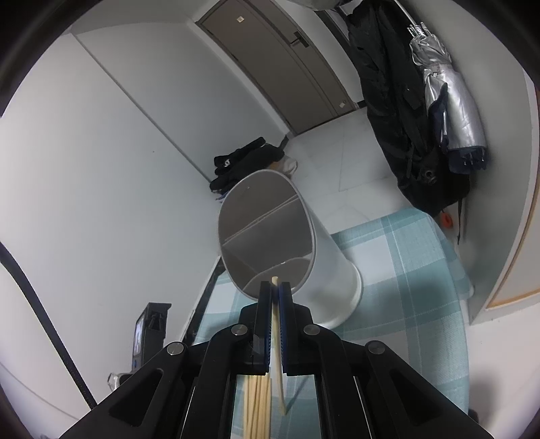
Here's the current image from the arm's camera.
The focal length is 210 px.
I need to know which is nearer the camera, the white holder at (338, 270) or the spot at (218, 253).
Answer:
the white holder at (338, 270)
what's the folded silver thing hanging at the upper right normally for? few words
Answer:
keeping off rain
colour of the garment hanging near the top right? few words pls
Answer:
black
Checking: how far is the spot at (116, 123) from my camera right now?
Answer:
83.2 cm
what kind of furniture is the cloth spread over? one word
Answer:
table
